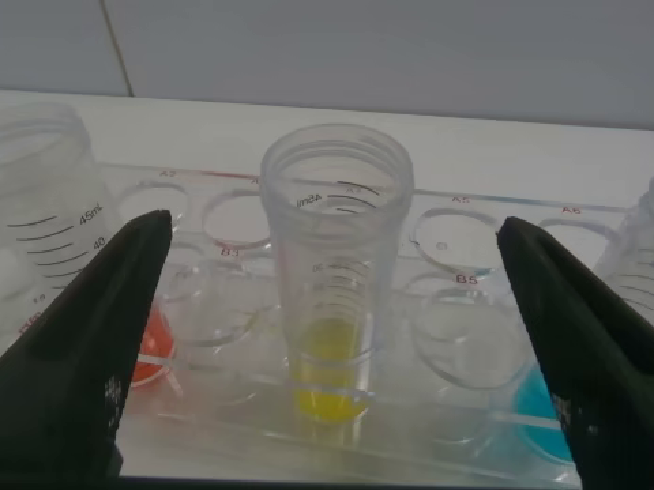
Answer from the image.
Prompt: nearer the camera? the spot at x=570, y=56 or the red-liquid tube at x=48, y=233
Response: The red-liquid tube at x=48, y=233.

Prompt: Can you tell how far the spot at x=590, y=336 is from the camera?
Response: ~8.5 centimetres.

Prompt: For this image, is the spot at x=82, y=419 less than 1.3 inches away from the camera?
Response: Nope.

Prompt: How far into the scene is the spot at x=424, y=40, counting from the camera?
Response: ~29.7 centimetres.

